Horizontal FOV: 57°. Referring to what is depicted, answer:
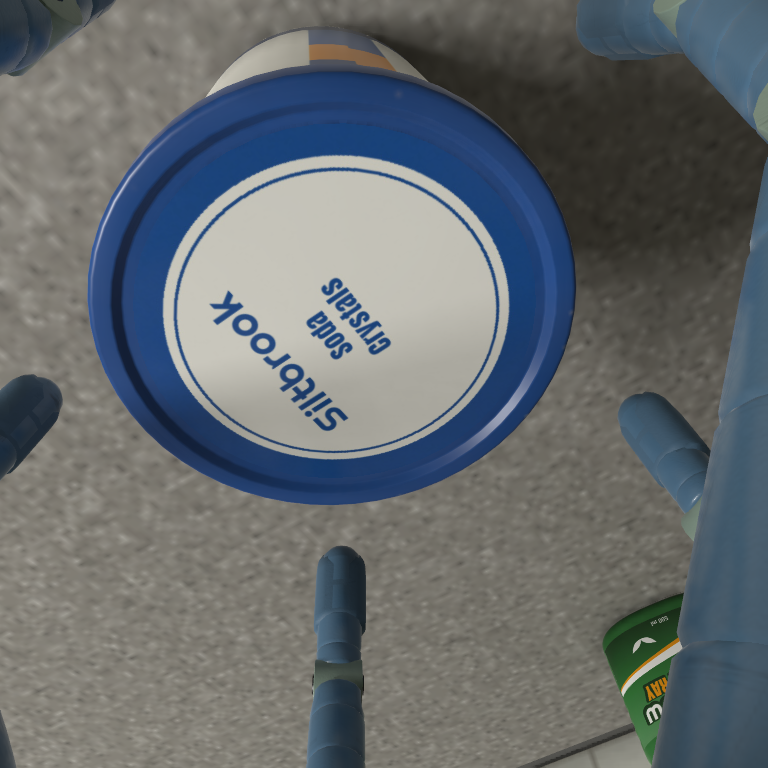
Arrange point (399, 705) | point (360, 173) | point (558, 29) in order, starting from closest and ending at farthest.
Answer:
point (360, 173) < point (558, 29) < point (399, 705)

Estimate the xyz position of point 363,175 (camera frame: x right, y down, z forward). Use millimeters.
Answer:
(-4, -42, 144)

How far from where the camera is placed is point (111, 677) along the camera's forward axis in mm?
430

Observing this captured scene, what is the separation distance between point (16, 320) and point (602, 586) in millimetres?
346

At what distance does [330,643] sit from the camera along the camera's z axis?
192 millimetres

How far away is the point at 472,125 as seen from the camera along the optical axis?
0.455 ft

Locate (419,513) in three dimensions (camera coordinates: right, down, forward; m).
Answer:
(0.019, 0.069, 0.377)

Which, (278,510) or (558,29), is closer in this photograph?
(558,29)

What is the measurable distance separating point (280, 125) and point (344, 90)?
0.046 ft

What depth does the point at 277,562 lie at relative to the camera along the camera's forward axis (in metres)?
0.387

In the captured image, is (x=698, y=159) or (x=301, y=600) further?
(x=301, y=600)

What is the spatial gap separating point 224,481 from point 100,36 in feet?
0.526

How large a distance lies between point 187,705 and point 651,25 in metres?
0.462

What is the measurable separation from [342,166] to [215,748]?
462 millimetres

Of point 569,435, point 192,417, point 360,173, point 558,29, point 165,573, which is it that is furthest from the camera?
point 165,573

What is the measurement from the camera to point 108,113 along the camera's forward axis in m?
0.251

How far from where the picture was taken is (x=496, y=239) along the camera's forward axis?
0.154 meters

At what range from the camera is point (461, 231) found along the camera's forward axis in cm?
15.3

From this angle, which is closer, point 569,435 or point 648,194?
point 648,194

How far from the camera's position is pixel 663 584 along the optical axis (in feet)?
1.415

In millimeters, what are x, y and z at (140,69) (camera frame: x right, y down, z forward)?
(-84, -108, 244)

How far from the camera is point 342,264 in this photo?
0.506 ft

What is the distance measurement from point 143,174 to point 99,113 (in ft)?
0.447
